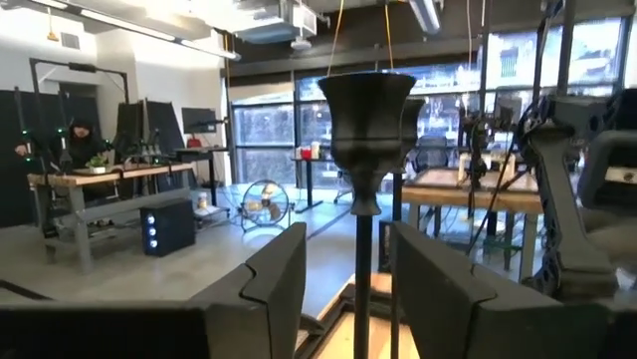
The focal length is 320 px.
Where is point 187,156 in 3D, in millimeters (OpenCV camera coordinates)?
(-1894, -384, 4571)

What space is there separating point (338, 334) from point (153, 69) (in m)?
5.202

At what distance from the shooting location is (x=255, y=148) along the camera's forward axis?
235.38 inches

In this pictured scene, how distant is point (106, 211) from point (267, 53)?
351.1 centimetres

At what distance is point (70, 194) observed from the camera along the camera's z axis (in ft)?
10.465

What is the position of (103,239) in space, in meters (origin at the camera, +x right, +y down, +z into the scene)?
(-2.838, 0.738, 4.159)

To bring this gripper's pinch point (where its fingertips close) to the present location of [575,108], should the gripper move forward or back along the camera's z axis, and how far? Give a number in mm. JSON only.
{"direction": "forward", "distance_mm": 312}

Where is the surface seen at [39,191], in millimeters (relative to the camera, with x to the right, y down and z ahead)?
(-3174, 100, 3591)

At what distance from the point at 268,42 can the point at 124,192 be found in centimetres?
329.7

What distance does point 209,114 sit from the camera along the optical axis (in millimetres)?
5230

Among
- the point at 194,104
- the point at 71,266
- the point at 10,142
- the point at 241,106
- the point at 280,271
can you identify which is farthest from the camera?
the point at 241,106

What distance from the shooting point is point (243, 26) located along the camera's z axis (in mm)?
4522

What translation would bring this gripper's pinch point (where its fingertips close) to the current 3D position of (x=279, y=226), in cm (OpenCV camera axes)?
(-60.1, 60.1, 447.6)

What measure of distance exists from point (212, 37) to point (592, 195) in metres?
5.868

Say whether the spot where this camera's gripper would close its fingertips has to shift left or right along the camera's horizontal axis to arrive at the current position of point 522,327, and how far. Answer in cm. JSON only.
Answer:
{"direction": "right", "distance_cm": 1.9}

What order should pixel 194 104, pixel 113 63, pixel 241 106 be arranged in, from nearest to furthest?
pixel 113 63, pixel 194 104, pixel 241 106

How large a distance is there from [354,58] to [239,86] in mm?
2292

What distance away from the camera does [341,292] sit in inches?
28.91

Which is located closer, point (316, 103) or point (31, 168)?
point (31, 168)

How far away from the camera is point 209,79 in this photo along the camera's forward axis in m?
5.554

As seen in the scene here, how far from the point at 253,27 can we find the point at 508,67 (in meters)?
3.447

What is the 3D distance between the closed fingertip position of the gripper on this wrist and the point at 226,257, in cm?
370.2

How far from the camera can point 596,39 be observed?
3.704m

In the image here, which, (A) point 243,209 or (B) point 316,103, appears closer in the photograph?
(A) point 243,209

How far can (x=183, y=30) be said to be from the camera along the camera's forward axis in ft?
15.180

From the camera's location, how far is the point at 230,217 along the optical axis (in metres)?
5.061

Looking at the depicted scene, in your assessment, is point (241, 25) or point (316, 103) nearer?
point (241, 25)
